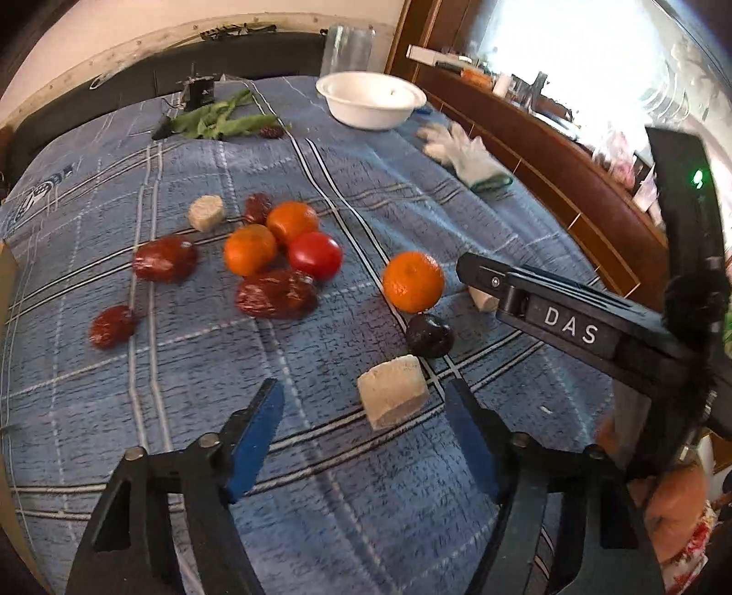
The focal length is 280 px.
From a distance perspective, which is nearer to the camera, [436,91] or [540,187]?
[540,187]

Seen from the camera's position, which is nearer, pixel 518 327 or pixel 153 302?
pixel 518 327

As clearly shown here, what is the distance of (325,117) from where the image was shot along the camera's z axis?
317 mm

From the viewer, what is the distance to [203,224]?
16.4 cm

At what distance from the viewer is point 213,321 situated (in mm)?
138

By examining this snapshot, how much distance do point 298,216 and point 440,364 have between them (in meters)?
0.121

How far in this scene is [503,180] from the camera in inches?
11.21

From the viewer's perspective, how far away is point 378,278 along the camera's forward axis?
18.0 cm

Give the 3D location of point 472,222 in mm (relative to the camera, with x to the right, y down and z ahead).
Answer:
(97, -77, 233)

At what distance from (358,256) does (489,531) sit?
18.3 cm

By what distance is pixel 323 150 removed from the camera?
23.4 cm

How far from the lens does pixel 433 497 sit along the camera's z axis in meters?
0.108

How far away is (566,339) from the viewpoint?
0.254ft

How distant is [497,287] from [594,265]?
0.546 m

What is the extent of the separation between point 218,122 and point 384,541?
433mm

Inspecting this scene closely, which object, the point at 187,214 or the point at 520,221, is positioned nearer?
the point at 187,214

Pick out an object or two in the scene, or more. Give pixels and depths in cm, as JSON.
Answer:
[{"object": "pale cut chunk", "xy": [392, 397], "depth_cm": 11.1}, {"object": "orange", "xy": [413, 282], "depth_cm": 15.1}, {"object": "dark plum", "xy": [429, 337], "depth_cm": 14.3}, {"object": "blue checked cloth", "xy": [320, 151], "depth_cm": 23.3}]

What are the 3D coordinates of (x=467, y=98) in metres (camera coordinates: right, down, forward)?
(0.299, -0.612, 0.614)
